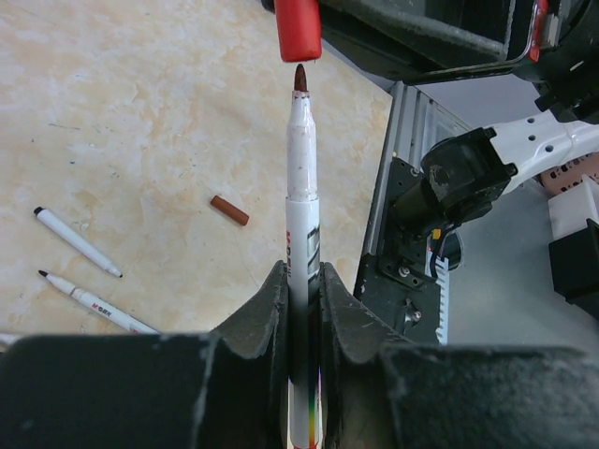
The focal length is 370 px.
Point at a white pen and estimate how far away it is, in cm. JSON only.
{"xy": [44, 215], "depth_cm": 28.6}
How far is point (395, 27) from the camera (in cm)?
10.2
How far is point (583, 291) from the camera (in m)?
0.569
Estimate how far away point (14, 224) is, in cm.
28.1
